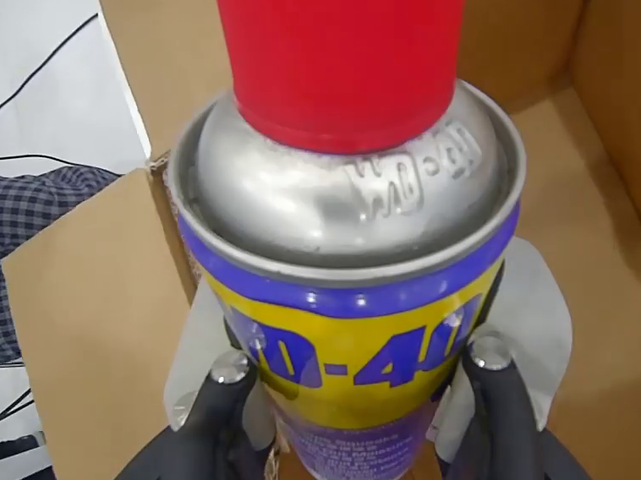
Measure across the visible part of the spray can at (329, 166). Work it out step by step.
Physical size ≈ 6.4 cm
Edge pixels: (174, 150), (523, 186)
Size in the image = √((523 - 174)² + (186 - 150)²) = 351 px
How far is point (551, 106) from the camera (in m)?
0.270
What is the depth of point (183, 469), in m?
0.069
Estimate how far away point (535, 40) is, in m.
0.210
